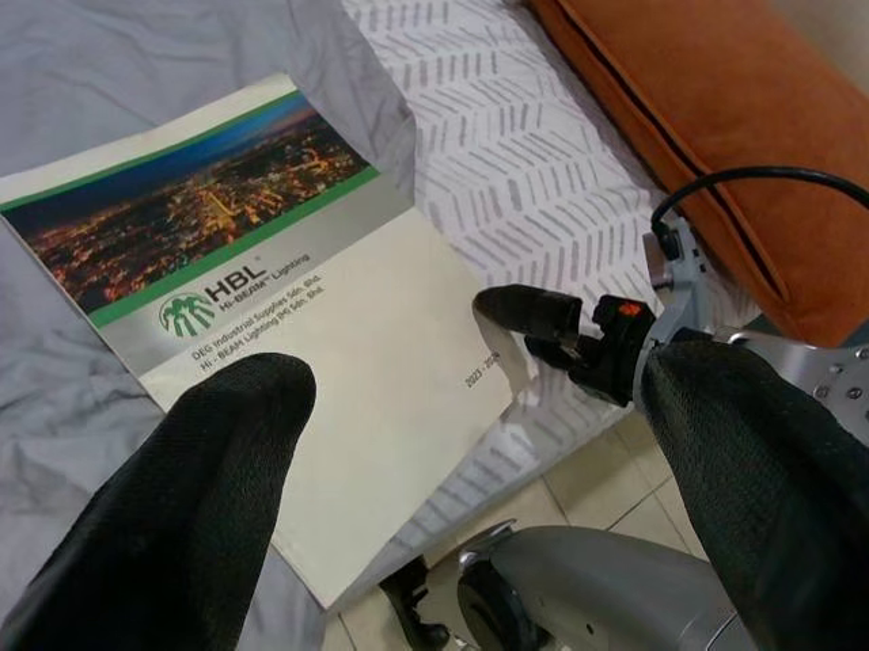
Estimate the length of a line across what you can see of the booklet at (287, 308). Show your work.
True size ≈ 26.9 cm
Opposite edges: (140, 134), (437, 484)
Apparent size = √((437 - 140)² + (484 - 134)²) = 459 px
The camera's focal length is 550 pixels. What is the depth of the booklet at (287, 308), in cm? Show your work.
Distance from the camera = focal length · true size / apparent size = 550 · 26.9 / 459 = 32.2 cm
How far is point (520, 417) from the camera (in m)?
0.38
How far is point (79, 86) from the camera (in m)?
0.33
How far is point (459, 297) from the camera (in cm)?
35.6
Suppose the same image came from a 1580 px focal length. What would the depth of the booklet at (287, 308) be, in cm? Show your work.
Distance from the camera = focal length · true size / apparent size = 1580 · 26.9 / 459 = 92.6 cm
